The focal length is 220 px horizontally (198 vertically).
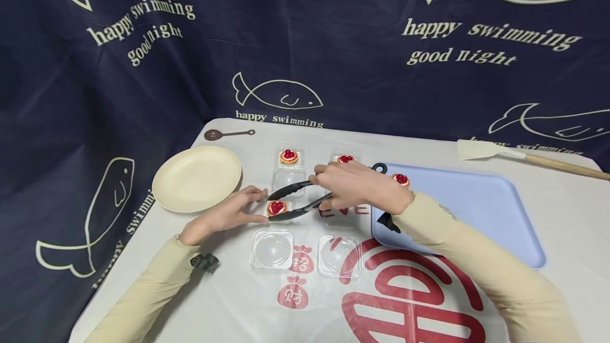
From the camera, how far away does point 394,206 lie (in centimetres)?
28.1

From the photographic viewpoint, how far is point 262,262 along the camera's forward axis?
0.412 meters

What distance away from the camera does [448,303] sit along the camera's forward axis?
14.63 inches

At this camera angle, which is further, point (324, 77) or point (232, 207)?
point (324, 77)

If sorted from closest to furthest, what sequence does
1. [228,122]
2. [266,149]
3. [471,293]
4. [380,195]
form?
[380,195]
[471,293]
[266,149]
[228,122]

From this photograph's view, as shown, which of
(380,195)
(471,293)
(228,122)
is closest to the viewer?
(380,195)

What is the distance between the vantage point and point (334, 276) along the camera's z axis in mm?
400

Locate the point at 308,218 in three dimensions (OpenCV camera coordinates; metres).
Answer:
(0.018, 0.111, 0.472)

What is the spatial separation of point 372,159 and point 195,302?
1.593 ft

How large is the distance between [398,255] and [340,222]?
12.3 cm

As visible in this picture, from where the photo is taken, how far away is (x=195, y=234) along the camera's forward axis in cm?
34.6

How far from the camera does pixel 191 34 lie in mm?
462

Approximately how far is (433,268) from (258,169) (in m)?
0.419

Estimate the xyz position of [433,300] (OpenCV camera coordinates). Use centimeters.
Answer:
(22.4, 24.0, 37.5)

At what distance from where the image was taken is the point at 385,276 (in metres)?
0.398

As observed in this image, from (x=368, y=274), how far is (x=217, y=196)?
35.1cm

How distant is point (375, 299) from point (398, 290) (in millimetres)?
43

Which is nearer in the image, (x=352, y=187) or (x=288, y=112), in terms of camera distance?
(x=352, y=187)

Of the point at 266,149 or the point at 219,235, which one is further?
the point at 266,149

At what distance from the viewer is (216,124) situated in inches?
25.97

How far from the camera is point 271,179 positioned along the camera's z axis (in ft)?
1.734

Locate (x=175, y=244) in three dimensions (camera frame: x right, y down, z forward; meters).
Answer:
(-0.187, 0.122, 0.337)

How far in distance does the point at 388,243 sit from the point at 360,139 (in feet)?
1.001
